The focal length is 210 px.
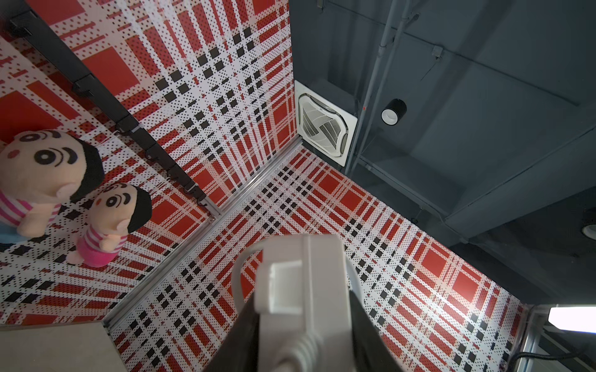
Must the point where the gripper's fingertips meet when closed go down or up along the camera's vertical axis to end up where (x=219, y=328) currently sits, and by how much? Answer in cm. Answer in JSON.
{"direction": "down", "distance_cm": 39.8}

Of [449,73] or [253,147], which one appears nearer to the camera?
[253,147]

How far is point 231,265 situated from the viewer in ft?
2.564

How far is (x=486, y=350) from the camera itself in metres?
0.641

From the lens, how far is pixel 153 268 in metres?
0.753

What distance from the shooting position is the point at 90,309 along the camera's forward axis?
0.626 metres

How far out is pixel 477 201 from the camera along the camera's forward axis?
2.279 m

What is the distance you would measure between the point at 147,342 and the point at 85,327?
0.175m

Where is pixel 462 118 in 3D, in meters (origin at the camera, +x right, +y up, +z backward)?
(1.827, 0.693, -2.367)

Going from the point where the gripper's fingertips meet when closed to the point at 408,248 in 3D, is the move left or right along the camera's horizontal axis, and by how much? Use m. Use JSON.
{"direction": "right", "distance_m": 0.403}

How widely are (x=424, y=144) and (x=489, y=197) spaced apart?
101.3cm

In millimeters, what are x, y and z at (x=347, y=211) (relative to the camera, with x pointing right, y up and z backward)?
(188, -106, -859)

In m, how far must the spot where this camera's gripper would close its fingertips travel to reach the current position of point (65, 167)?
0.419

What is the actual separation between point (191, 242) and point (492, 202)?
276.3 centimetres

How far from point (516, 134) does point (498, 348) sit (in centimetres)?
232.4

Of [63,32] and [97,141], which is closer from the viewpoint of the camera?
[63,32]

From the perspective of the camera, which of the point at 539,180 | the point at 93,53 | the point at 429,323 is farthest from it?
the point at 539,180

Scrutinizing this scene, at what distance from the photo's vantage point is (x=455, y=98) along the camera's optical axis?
2286 mm

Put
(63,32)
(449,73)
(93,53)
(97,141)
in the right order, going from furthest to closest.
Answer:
1. (449,73)
2. (97,141)
3. (93,53)
4. (63,32)

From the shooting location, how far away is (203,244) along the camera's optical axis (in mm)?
820

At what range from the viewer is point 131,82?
1.320 feet

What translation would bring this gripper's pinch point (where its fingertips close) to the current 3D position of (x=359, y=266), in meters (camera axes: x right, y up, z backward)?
(0.213, -0.231, -0.668)

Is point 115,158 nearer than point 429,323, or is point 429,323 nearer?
point 115,158

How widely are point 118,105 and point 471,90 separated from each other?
111.49 inches

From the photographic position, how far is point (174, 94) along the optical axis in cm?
47.3

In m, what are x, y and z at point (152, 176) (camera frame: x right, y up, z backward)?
(-0.393, 0.018, -0.553)

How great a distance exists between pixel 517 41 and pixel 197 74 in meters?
2.506
